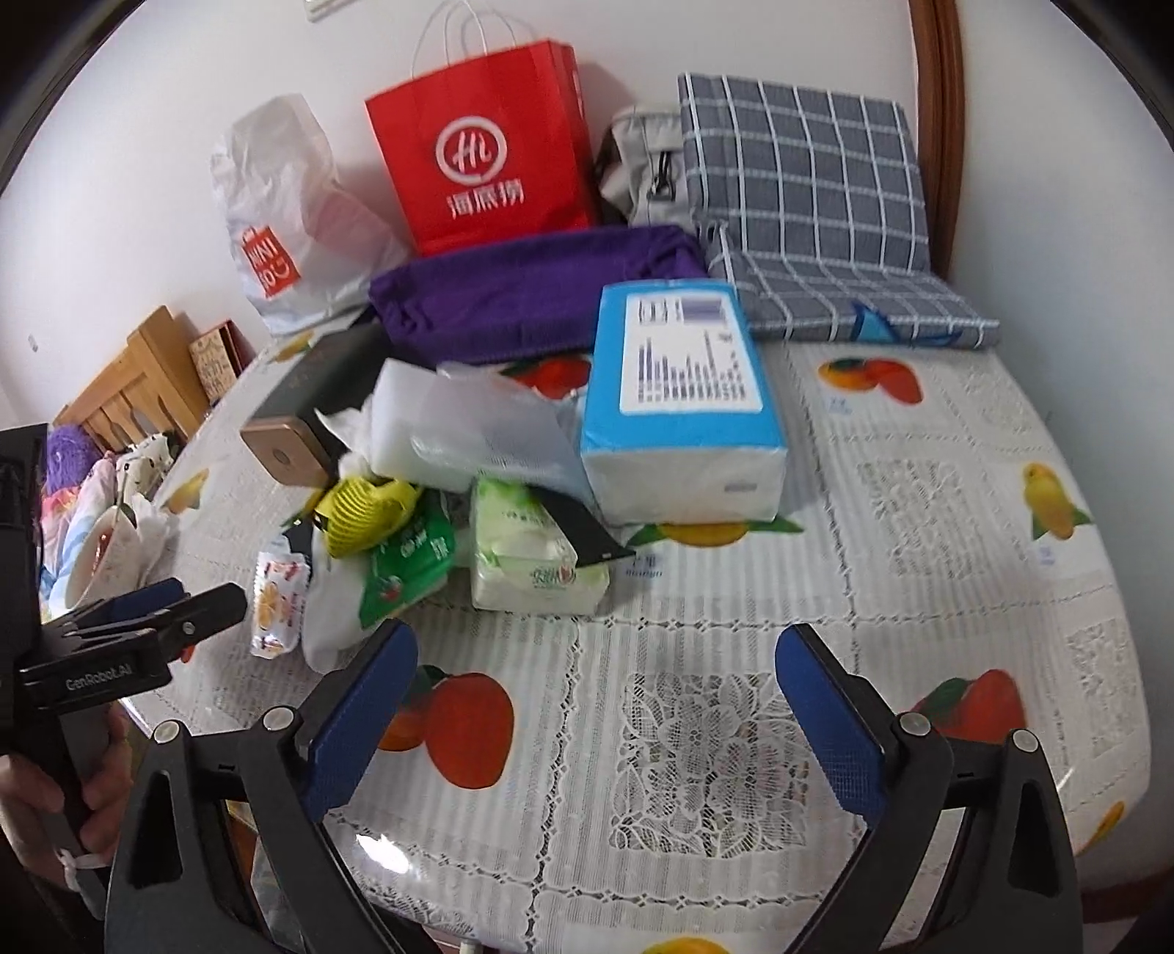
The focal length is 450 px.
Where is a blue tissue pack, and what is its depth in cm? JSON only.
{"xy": [682, 439], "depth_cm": 18.3}
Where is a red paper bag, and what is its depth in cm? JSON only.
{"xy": [483, 140], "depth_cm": 37.1}
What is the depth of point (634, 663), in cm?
18.3
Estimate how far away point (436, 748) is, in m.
0.167
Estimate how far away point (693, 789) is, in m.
0.146
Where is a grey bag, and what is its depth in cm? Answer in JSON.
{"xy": [642, 153], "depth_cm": 39.2}
